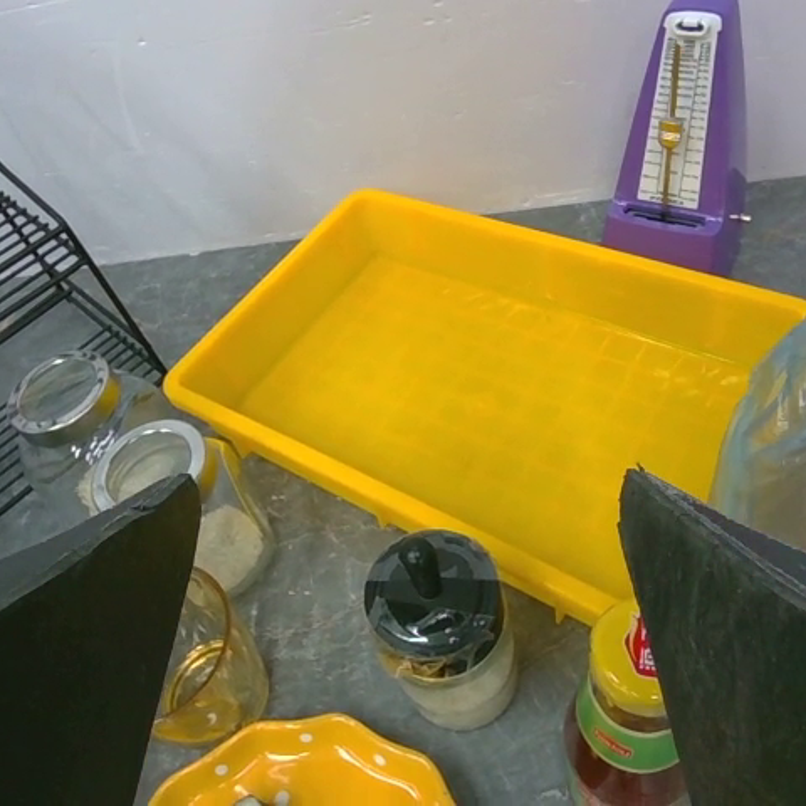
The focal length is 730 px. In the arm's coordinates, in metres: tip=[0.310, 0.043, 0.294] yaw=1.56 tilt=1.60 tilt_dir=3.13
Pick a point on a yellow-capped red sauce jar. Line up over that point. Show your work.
Yellow-capped red sauce jar: at (627, 704)
Going straight down, the gripper lands at: (516, 804)
Offset right in the image ~ 0.045 m
Offset up in the image ~ -0.013 m, ignoring height (the point only appears above the landing spot because of the viewpoint)
Image right, in the arm's axes = (cos(yaw), sin(yaw)) = (cos(1.56), sin(1.56)) = (0.011, 1.000)
Image up, in the arm's axes = (-sin(yaw), cos(yaw)) = (-1.000, 0.011)
Move = offset right * image right + offset up * image up = 0.045 * (0.011, 1.000) + (-0.013) * (-1.000, 0.011) = (0.013, 0.045) m
Goal = tip + move = (0.310, 0.043) + (0.013, 0.045) = (0.323, 0.088) m
Length of the move = sqrt(0.013**2 + 0.045**2) = 0.047 m
Lined up already (within 0.02 m)? 0.047 >= 0.02, so no
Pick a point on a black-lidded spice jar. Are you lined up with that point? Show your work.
Black-lidded spice jar: at (440, 632)
Going straight down, the gripper lands at: (516, 804)
Offset right in the image ~ -0.019 m
Offset up in the image ~ 0.046 m
Image right, in the arm's axes = (cos(yaw), sin(yaw)) = (cos(1.56), sin(1.56)) = (0.011, 1.000)
Image up, in the arm's axes = (-sin(yaw), cos(yaw)) = (-1.000, 0.011)
Move = offset right * image right + offset up * image up = -0.019 * (0.011, 1.000) + 0.046 * (-1.000, 0.011) = (-0.046, -0.018) m
Goal = tip + move = (0.310, 0.043) + (-0.046, -0.018) = (0.264, 0.025) m
Length of the move = sqrt((-0.046)**2 + (-0.018)**2) = 0.049 m
Lined up (within 0.02 m)? 0.049 >= 0.02, so no
